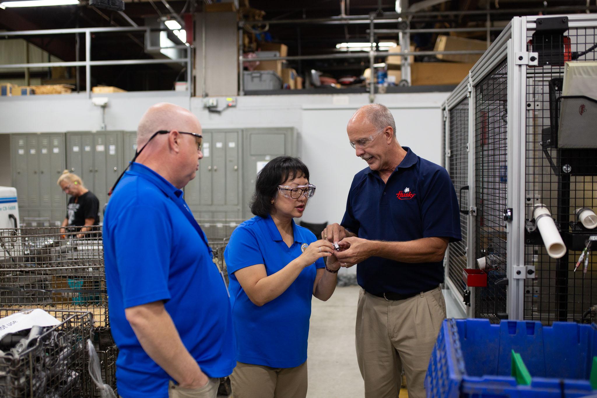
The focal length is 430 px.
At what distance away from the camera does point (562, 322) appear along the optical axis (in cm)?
129

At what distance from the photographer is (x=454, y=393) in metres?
0.95

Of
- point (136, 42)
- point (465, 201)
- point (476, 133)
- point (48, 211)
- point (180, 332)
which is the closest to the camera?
point (180, 332)

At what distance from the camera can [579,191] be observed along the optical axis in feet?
5.99

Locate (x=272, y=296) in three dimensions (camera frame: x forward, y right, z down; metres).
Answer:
(1.67, -0.10, 0.38)

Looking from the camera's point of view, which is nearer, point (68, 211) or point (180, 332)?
point (180, 332)

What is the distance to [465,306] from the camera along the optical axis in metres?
2.63

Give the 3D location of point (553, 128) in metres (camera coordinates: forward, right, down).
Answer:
(1.59, 0.95, -0.26)

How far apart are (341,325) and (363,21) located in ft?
15.8

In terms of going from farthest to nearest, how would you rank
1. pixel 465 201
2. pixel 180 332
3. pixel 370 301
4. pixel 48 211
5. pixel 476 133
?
1. pixel 48 211
2. pixel 465 201
3. pixel 476 133
4. pixel 370 301
5. pixel 180 332

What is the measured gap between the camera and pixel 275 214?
189 centimetres

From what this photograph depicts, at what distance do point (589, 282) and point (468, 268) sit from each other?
0.68m

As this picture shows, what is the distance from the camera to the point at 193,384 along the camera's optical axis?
4.04ft

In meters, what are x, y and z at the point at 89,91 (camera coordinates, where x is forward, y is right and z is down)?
(7.39, -3.61, -1.85)

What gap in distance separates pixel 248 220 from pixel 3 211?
3373 millimetres

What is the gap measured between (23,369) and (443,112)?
346cm

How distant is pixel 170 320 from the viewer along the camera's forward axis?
3.84 ft

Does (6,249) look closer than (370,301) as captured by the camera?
No

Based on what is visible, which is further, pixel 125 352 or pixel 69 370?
pixel 69 370

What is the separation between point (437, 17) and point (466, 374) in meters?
8.75

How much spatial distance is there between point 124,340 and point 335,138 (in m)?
5.81

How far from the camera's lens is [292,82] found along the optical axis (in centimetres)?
773

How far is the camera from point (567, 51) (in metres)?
1.64
